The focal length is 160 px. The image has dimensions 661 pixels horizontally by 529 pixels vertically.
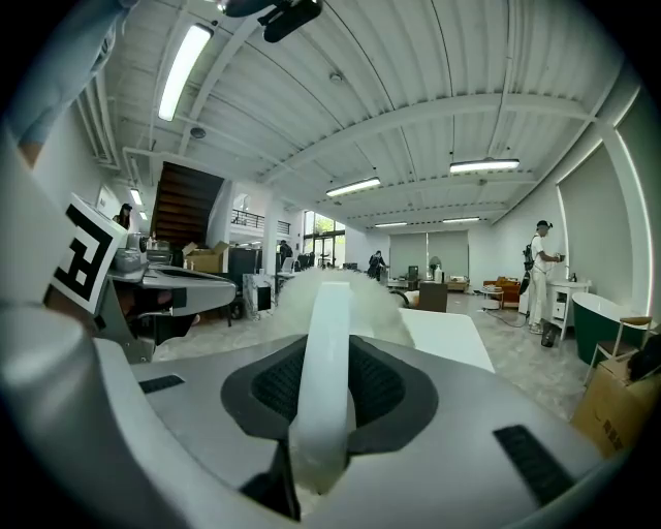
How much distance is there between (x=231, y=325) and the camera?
84.27 inches

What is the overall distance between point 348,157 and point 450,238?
462.2 centimetres

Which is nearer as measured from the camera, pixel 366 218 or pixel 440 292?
pixel 440 292

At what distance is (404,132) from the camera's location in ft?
5.71

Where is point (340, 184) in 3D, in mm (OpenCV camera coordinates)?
(191, -1743, 3435)

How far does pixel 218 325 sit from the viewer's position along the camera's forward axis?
2.04m

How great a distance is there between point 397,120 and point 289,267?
12.659 ft

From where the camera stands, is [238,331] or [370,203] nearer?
[238,331]

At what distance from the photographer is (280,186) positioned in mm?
3411

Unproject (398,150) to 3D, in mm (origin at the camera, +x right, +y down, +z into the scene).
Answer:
(1070, -1768, 2131)

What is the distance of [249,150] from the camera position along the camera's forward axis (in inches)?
85.14

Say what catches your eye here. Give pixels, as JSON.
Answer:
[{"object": "flat white handle", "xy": [324, 362]}]

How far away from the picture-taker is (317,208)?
4.61m

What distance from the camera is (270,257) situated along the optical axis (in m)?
3.22

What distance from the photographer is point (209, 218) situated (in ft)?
11.16

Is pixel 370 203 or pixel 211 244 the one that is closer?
pixel 211 244

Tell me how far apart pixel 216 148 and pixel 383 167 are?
9.939 ft

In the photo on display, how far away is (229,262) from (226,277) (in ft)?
3.16
